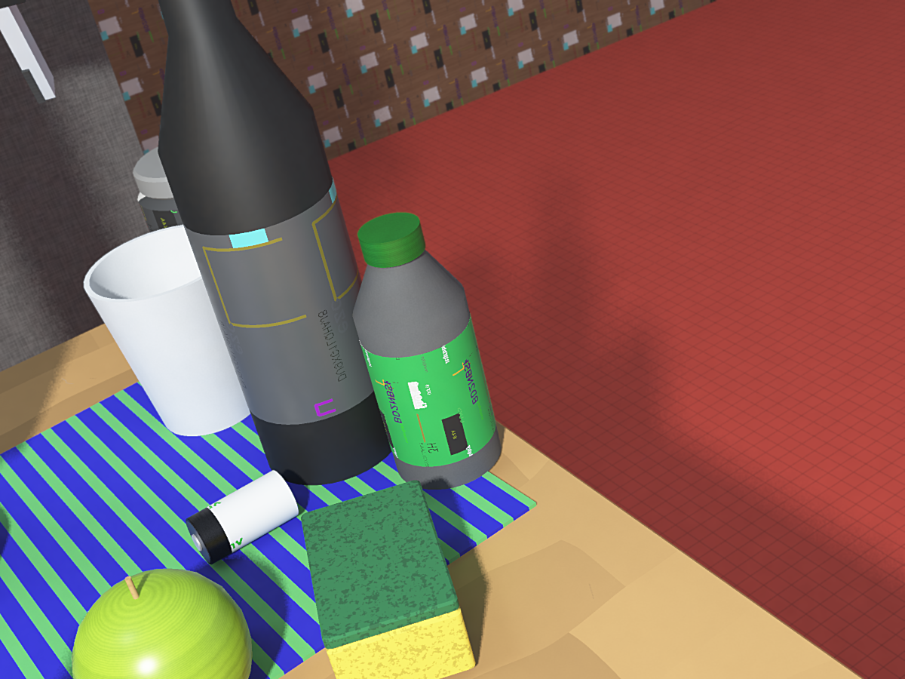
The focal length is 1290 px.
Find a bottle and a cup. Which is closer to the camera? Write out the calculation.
Bottle: at (423, 358), depth ≈ 61.1 cm
Cup: at (168, 331), depth ≈ 69.4 cm
Comparison: 61.1 < 69.4
Closer to the camera: bottle
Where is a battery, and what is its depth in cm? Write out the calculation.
Pixel: (242, 517)
Endpoints: (194, 544), (290, 490)
Size in the image = √((290 - 194)² + (544 - 490)²) = 110 px
Real size ≈ 5.3 cm
Distance = focal length · real size / size in the image = 1290 · 5.3 / 110 = 62.2 cm
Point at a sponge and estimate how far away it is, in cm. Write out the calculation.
Pixel: (385, 588)
Endpoints: (317, 612), (449, 572)
Size in the image = √((449 - 317)² + (612 - 572)²) = 138 px
Real size ≈ 5.7 cm
Distance = focal length · real size / size in the image = 1290 · 5.7 / 138 = 53.3 cm
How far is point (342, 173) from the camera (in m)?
3.37
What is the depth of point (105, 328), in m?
0.89
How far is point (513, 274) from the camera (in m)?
2.72
